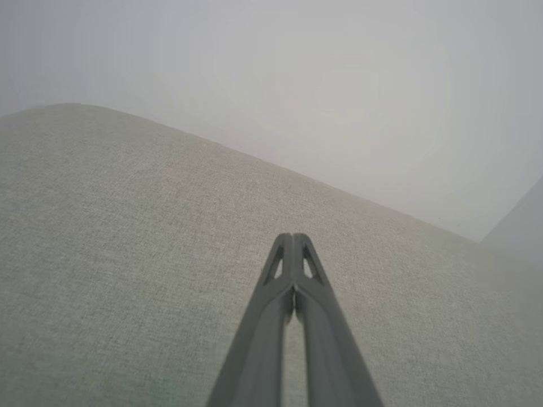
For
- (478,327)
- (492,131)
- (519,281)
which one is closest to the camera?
(478,327)

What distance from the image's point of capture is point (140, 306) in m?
0.206

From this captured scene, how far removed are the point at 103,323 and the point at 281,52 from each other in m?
0.527

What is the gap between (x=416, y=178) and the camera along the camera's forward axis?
66.6 cm

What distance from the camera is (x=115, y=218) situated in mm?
263

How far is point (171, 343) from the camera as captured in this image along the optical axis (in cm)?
19.4

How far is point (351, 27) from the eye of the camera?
19.53 inches

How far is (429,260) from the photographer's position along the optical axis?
36.5 cm

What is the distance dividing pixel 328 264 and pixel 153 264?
0.166 meters

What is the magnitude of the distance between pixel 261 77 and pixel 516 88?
0.549m

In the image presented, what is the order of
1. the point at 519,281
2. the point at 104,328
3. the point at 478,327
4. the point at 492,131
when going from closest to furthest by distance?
1. the point at 104,328
2. the point at 478,327
3. the point at 519,281
4. the point at 492,131

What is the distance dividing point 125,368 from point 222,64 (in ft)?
1.763

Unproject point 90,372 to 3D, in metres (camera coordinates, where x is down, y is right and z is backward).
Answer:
(0.099, -0.106, -0.170)

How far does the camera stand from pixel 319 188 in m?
0.444

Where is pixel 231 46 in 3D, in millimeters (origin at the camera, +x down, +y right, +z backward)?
(-308, -79, -537)

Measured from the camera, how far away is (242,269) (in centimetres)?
25.4

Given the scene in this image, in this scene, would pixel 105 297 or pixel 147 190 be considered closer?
pixel 105 297

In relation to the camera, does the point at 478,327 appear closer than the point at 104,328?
No

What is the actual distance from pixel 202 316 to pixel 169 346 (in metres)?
0.029

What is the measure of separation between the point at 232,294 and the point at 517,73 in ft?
2.317

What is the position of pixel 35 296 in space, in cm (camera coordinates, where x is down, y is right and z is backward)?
(6.0, -15.2, -18.8)

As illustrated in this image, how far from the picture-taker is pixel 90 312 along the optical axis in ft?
0.628

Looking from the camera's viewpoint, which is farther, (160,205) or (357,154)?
(357,154)
